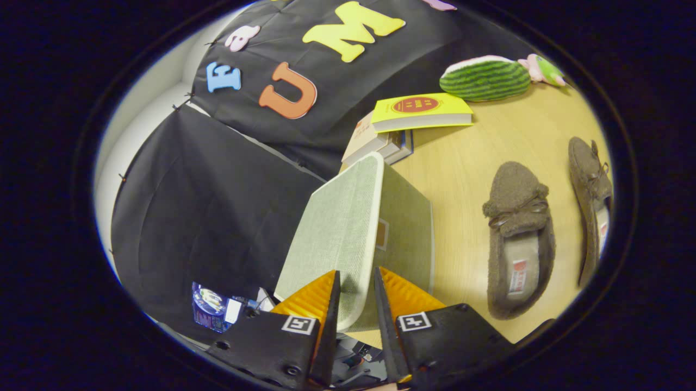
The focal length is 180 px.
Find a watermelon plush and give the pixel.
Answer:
(484, 79)

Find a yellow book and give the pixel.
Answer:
(421, 111)

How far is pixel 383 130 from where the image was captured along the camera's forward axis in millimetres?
416

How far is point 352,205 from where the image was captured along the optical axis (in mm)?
202

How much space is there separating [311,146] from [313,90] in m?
0.374

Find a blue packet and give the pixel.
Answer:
[209, 307]

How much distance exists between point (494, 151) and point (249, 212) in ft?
3.473

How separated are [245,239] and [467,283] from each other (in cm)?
100.8

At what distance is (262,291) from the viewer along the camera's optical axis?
2.565ft

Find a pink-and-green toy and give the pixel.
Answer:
(544,67)

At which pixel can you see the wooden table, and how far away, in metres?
(462, 163), 0.308 metres

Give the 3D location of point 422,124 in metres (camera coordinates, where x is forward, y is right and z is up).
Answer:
(0.371, 0.170, 0.208)

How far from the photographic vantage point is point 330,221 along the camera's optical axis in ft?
0.742

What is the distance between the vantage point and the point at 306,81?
22.33 inches

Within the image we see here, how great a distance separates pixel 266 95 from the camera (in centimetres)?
63.5

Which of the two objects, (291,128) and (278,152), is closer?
(291,128)

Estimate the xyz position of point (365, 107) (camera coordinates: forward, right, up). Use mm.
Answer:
(653, 54, 446)

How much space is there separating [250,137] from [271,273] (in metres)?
0.965

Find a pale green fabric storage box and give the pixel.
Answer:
[406,228]

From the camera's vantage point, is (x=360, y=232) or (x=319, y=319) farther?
(x=360, y=232)

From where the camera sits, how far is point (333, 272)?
135 mm

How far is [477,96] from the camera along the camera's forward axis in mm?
284

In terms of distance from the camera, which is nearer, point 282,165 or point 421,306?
point 421,306
